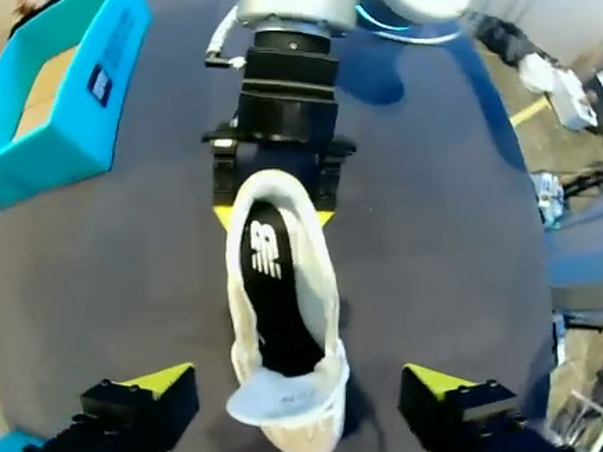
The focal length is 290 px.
(1) Say the depth of the insole seen at (x=277, y=284).
Solution: 28.5 cm
(2) Does the spot at (x=433, y=120) or the spot at (x=293, y=35) sit farther from the camera?
Solution: the spot at (x=433, y=120)
(3) What's the depth to the spot at (x=372, y=51)?
Solution: 41.0 cm
(4) camera to the spot at (x=168, y=123) distance pls
Solution: 36.2 cm
